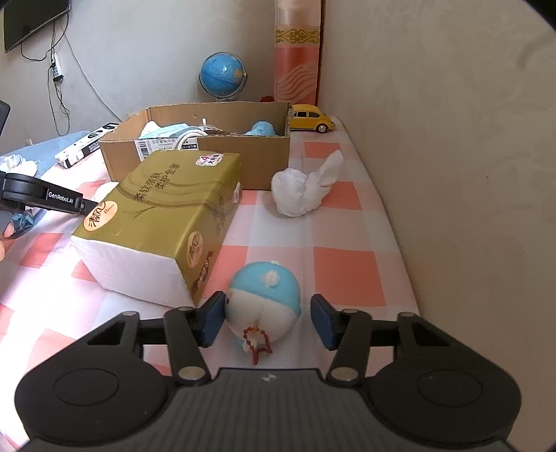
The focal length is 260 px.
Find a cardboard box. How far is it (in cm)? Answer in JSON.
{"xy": [265, 156], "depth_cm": 25.2}
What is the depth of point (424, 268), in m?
0.18
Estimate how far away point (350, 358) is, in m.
0.06
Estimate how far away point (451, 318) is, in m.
0.14
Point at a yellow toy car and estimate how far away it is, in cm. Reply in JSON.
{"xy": [308, 116], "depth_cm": 40.7}
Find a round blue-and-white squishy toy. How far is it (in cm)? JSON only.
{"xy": [263, 305], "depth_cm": 12.0}
